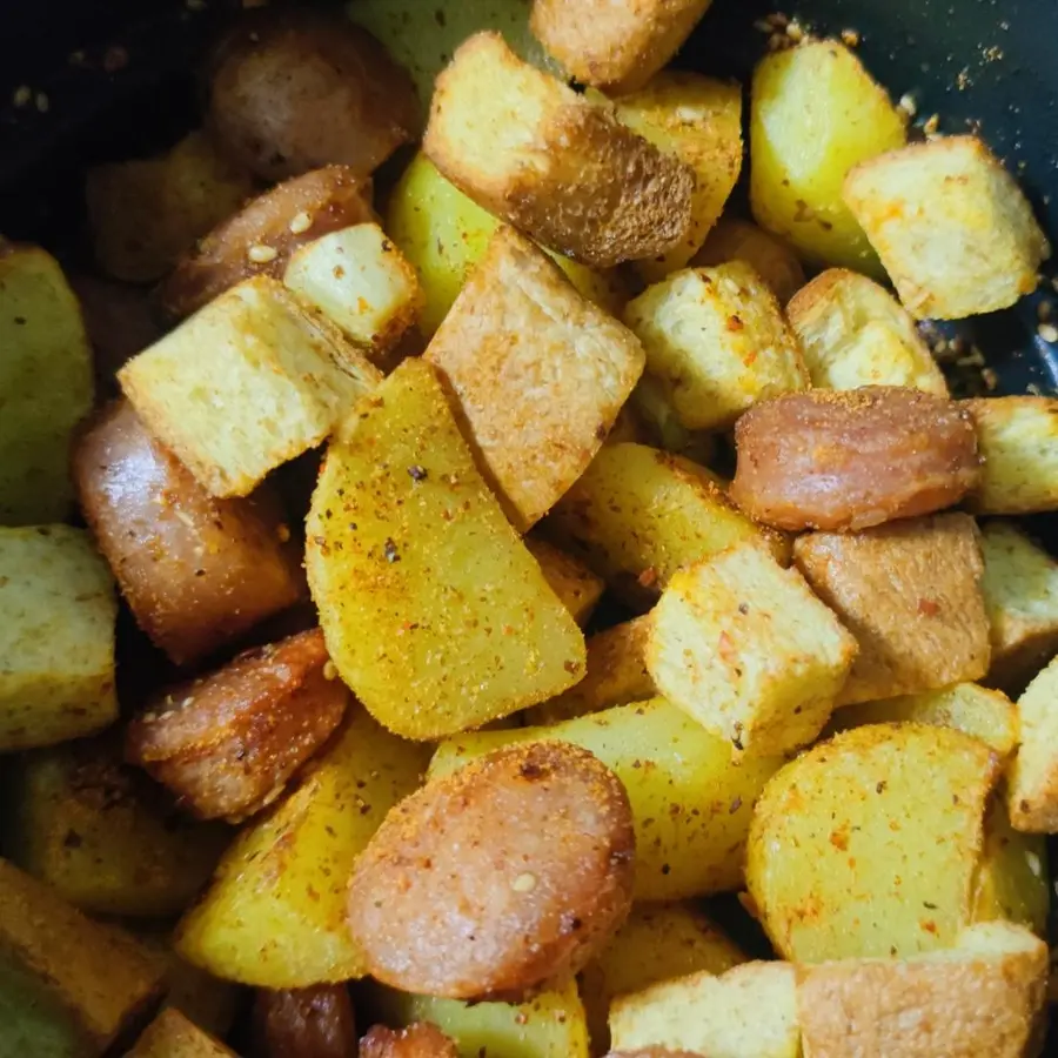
Say the depth of the bread cube seen at (531, 374). Round it. Reply in plain English. -> The estimated depth of the bread cube seen at (531, 374) from the camera is 21 cm.
Range to the diced potato seen at (429, 575)? Round it. Reply in plain English. -> From the viewpoint of this photo, the diced potato seen at (429, 575) is 21 cm away.
The spot at (614, 551) vs the spot at (538, 828): is the first one farther from the camera? Return a boolean. -> True
Estimate how far from the lens the spot at (566, 367) is. Round it. Reply in plain English. -> The depth at the spot at (566, 367) is 21 cm.
